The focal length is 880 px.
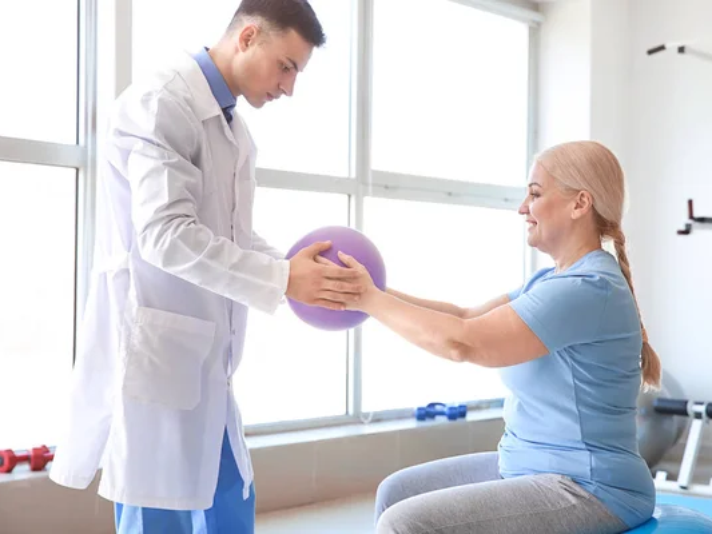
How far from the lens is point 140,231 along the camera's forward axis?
1737 millimetres

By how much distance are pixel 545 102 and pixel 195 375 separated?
4025 mm

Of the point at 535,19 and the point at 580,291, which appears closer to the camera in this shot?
the point at 580,291

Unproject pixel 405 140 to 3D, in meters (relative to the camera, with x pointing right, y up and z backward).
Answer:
(0.26, 0.66, -4.61)

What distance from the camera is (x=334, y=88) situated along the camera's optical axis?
427 centimetres

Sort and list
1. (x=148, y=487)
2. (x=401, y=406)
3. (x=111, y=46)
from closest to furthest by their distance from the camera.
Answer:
(x=148, y=487) < (x=111, y=46) < (x=401, y=406)

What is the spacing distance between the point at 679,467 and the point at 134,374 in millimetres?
3891

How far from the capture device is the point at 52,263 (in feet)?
10.6

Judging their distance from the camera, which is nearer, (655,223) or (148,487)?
(148,487)

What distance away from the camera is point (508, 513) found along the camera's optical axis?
170 cm

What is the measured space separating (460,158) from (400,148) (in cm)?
50

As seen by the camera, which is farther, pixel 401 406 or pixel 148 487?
pixel 401 406

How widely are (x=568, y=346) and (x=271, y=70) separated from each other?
0.88 meters

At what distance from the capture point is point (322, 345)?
4194 millimetres

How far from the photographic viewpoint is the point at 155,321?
5.79 feet

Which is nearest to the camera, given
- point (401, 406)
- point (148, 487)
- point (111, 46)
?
point (148, 487)

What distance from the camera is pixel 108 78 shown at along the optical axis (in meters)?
3.24

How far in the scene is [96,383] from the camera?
187cm

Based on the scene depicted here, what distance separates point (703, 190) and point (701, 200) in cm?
6

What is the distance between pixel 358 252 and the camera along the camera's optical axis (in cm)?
204

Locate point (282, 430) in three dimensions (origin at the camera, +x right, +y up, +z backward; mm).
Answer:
(-326, -727, -3924)

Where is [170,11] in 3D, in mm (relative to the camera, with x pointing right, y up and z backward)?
(-747, 1029, -3561)

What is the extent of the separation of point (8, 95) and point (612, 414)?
236cm
